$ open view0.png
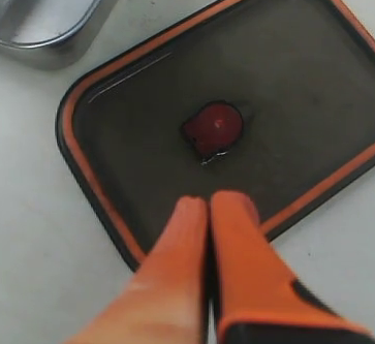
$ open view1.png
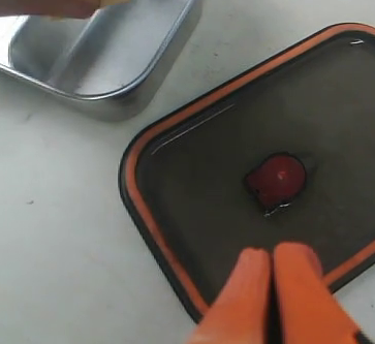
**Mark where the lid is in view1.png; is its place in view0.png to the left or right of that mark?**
Left.

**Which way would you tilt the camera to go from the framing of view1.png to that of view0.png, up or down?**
Down.

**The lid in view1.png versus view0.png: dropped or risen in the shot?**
Dropped.

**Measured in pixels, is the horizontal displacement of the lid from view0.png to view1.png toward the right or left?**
Right.

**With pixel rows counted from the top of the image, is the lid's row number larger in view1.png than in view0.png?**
Yes.

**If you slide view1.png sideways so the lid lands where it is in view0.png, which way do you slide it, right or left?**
Left.

